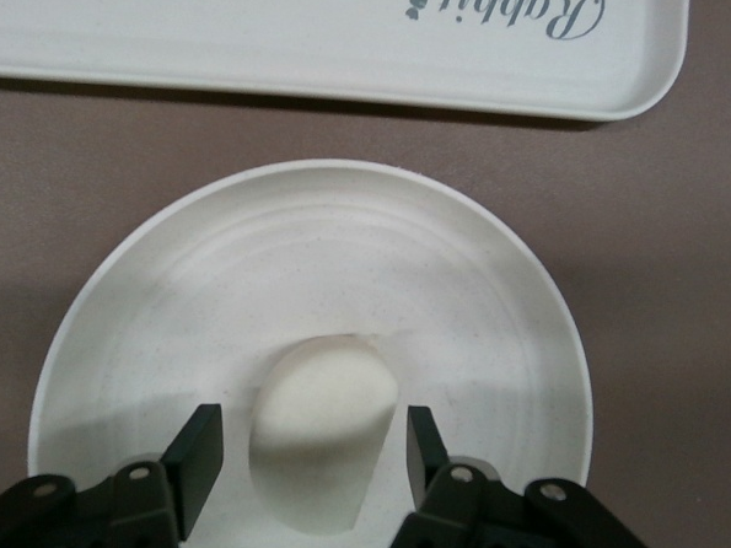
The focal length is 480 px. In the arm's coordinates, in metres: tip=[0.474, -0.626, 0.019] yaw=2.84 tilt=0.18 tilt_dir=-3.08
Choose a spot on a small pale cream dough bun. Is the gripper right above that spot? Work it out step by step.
Small pale cream dough bun: pixel (327, 401)
Going straight down, the gripper lands at: (313, 445)
Gap right in the image ≈ 0.005 m
Gap up in the image ≈ 0.018 m
Image right, in the arm's axes = (cos(yaw), sin(yaw)) = (cos(2.84), sin(2.84)) = (-0.955, 0.297)
Image up, in the arm's axes = (-sin(yaw), cos(yaw)) = (-0.297, -0.955)
Move = gap right * image right + gap up * image up = 0.005 * (-0.955, 0.297) + 0.018 * (-0.297, -0.955) = (-0.010, -0.016) m
Goal = tip + move = (0.474, -0.626) + (-0.010, -0.016) = (0.464, -0.642) m
Length of the move = sqrt((-0.010)^2 + (-0.016)^2) = 0.019 m
Lined up (within 0.02 m)? 0.019 < 0.02, so yes
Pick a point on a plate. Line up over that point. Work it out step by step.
Plate: pixel (283, 254)
Going straight down, the gripper lands at: (313, 445)
Gap right in the image ≈ -0.008 m
Gap up in the image ≈ 0.067 m
Image right, in the arm's axes = (cos(yaw), sin(yaw)) = (cos(2.84), sin(2.84)) = (-0.955, 0.297)
Image up, in the arm's axes = (-sin(yaw), cos(yaw)) = (-0.297, -0.955)
Move = gap right * image right + gap up * image up = -0.008 * (-0.955, 0.297) + 0.067 * (-0.297, -0.955) = (-0.012, -0.066) m
Goal = tip + move = (0.474, -0.626) + (-0.012, -0.066) = (0.462, -0.692) m
Length of the move = sqrt((-0.012)^2 + (-0.066)^2) = 0.067 m
Lined up before moving (within 0.02 m)? 0.067 >= 0.02, so no
